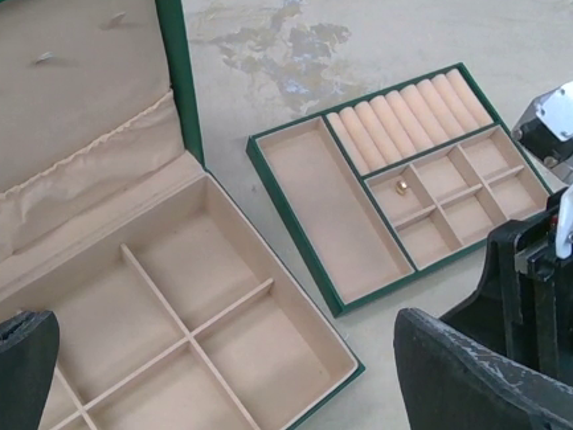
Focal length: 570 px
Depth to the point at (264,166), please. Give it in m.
Roughly 0.45 meters from the viewpoint.

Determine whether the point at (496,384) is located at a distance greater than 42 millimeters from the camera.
yep

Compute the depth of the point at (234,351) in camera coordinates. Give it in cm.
It's 40 centimeters away.

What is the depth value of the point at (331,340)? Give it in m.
About 0.37 meters from the camera.

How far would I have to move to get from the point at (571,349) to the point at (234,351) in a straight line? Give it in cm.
Somewhere around 21 centimeters.

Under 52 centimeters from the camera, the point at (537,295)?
yep

